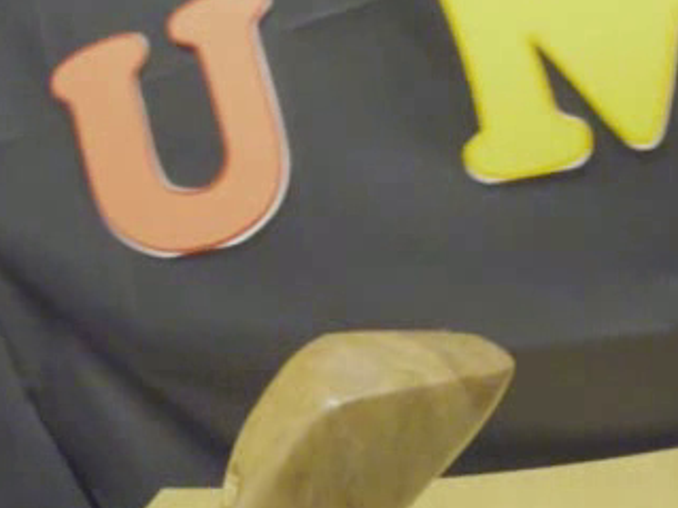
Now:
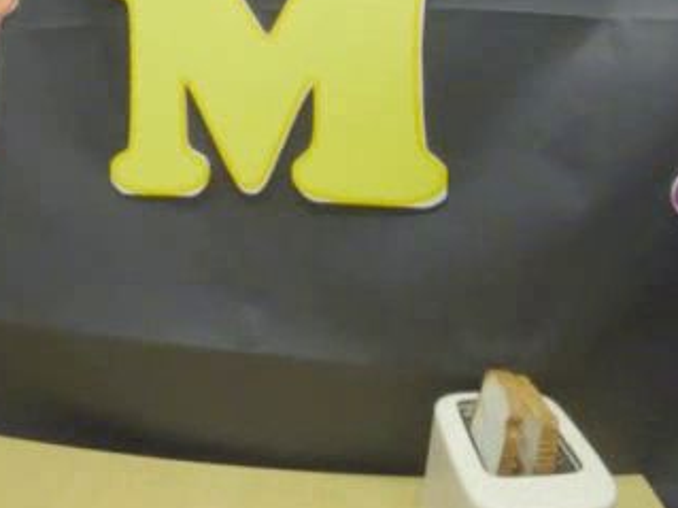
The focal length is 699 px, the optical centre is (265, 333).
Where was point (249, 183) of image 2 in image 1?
[642, 138]
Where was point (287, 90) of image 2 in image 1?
[658, 22]
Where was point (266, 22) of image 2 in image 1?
out of view
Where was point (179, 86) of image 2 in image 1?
[525, 44]
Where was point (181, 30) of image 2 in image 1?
out of view
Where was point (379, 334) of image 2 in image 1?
out of view
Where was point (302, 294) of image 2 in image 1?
out of view
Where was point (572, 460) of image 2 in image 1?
out of view
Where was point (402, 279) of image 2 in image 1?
out of view
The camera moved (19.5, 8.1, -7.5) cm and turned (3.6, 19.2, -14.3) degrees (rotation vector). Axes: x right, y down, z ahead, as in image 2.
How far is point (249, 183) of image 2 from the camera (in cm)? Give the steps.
Match in image 1: (642, 138)
Lens distortion: too large to triangulate
Depth ≈ 66.2 cm
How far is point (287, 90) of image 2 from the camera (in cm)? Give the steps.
Match in image 1: (658, 22)
Lens distortion: too large to triangulate
Depth ≈ 62.2 cm
